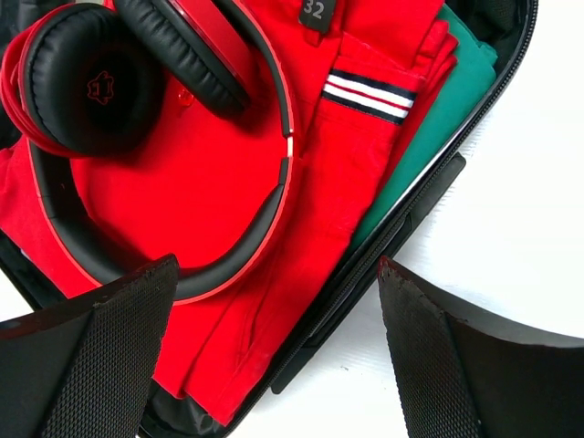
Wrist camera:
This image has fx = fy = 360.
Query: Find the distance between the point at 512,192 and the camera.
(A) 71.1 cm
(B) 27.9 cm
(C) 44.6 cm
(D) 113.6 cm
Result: B
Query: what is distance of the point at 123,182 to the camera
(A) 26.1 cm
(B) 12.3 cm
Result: A
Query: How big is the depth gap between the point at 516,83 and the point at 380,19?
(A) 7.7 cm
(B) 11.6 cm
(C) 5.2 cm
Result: A
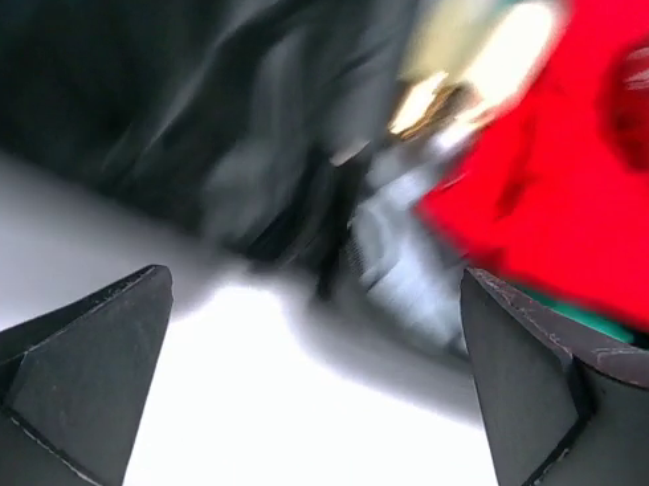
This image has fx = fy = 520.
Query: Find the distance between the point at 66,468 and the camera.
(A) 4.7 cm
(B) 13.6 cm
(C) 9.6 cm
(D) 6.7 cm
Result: C
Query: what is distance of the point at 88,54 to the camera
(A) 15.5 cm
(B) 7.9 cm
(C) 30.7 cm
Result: C
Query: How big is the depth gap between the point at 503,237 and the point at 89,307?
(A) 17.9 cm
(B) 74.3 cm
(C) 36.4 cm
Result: A
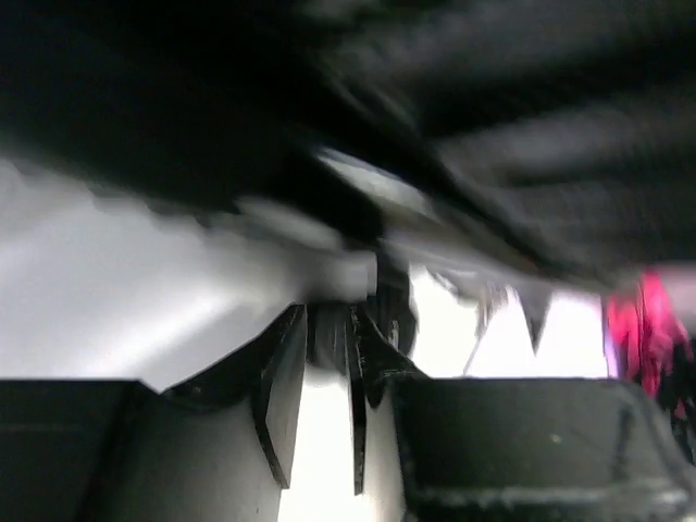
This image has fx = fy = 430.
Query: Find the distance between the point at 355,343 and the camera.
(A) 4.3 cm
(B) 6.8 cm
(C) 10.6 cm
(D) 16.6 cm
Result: C
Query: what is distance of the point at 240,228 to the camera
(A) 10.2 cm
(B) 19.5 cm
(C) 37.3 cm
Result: B
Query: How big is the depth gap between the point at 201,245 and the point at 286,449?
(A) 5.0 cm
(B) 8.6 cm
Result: B
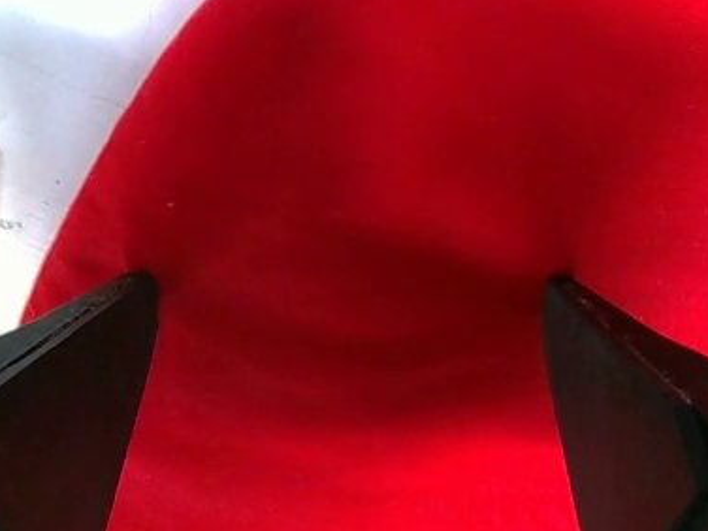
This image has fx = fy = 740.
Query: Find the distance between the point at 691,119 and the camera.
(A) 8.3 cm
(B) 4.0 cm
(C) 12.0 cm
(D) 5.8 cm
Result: C
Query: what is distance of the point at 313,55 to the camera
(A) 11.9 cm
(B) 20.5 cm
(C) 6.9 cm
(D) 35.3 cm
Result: A
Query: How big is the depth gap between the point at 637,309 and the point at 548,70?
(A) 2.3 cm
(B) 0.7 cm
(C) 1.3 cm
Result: A
